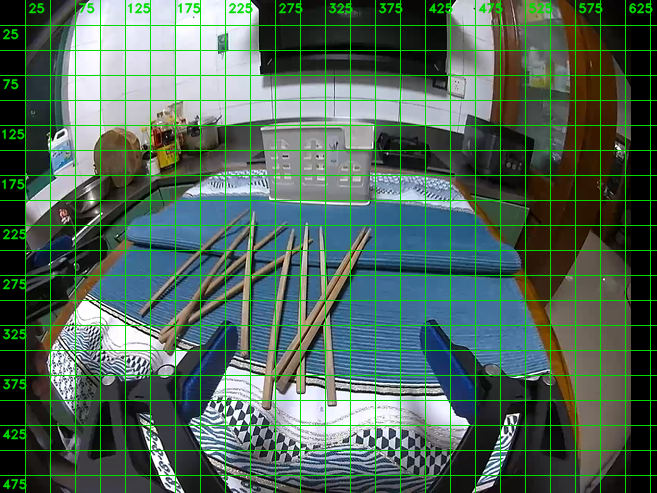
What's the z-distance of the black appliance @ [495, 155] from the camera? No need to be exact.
620 mm.

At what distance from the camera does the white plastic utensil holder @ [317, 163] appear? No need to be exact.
371 mm.

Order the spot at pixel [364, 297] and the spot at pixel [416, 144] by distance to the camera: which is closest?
The spot at pixel [364, 297].

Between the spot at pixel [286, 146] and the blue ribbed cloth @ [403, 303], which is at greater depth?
The spot at pixel [286, 146].

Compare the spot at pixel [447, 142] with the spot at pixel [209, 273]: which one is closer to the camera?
The spot at pixel [209, 273].

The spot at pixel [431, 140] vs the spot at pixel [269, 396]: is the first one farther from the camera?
Yes.

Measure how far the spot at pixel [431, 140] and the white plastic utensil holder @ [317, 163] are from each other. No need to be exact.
953 mm.

